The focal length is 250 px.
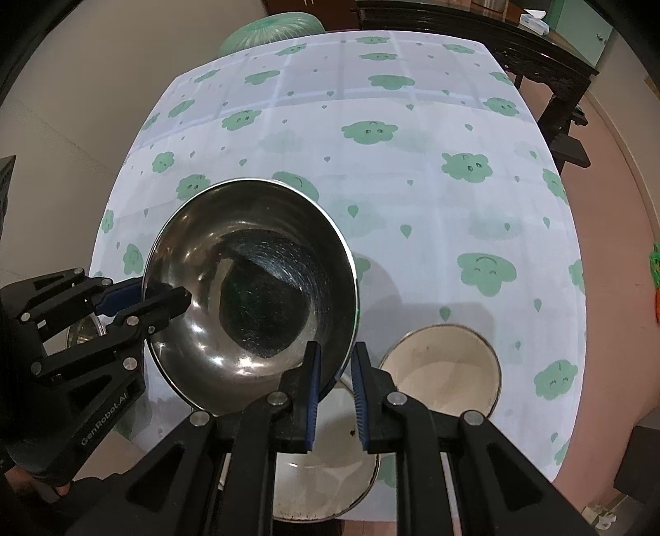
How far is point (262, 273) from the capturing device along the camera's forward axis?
15.4cm

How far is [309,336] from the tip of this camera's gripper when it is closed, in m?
0.03

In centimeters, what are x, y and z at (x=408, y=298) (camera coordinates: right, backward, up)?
(7.2, -23.2, -1.4)

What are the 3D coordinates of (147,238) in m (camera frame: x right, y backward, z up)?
(-0.278, -0.302, 0.069)

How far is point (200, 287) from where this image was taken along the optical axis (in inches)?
5.96

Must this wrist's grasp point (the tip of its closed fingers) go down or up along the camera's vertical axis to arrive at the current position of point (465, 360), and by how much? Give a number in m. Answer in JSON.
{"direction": "down", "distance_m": 0.035}

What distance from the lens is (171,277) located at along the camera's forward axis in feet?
0.46

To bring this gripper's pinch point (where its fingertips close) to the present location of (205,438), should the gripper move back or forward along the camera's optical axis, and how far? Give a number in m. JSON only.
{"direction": "back", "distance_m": 0.074}

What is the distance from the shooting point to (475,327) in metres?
0.21

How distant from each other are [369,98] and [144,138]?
47.1cm

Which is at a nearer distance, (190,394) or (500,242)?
(190,394)

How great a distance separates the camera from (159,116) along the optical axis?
1.229 ft

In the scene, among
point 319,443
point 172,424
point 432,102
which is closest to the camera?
point 319,443

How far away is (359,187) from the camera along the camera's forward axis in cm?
26.0

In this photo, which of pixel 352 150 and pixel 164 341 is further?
pixel 352 150

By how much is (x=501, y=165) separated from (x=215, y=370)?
0.36m

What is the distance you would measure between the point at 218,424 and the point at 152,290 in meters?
0.11

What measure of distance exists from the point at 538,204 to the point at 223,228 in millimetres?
331

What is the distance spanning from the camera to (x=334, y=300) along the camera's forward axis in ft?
0.44

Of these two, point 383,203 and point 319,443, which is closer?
point 319,443

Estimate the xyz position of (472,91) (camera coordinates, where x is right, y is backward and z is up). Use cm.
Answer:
(21.9, -26.4, 30.1)

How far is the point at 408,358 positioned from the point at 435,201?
0.16 metres

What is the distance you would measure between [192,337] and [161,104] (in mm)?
623

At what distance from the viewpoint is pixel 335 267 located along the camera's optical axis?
129 mm

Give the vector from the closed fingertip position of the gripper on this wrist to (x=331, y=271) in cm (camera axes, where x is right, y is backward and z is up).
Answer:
(-0.2, -0.5, 4.3)

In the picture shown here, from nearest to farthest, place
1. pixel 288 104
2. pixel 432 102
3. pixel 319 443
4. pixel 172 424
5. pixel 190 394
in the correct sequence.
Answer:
pixel 190 394
pixel 319 443
pixel 172 424
pixel 432 102
pixel 288 104

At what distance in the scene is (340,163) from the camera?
10.62 inches
